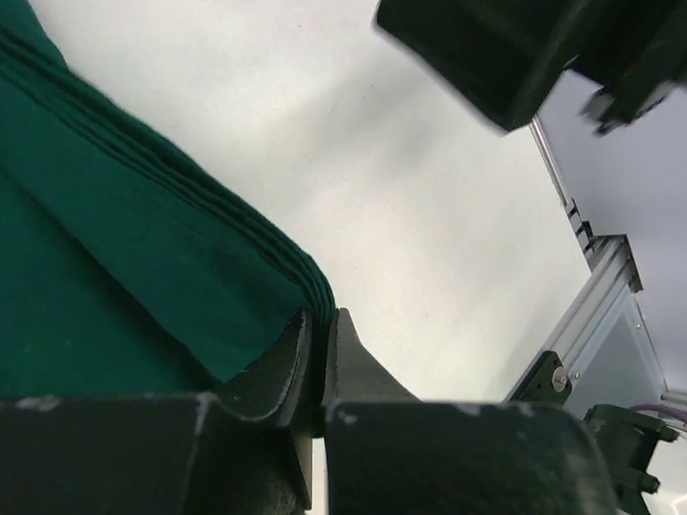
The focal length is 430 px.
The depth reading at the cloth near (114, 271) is 23 cm.
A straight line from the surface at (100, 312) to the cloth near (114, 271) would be 4 cm long.
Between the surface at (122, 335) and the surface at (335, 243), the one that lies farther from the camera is the surface at (335, 243).
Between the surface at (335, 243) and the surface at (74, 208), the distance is 19 cm.
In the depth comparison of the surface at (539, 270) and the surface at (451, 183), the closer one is the surface at (451, 183).
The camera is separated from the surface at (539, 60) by 13 cm.
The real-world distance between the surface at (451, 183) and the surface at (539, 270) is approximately 17 cm.
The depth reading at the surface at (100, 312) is 25 cm.
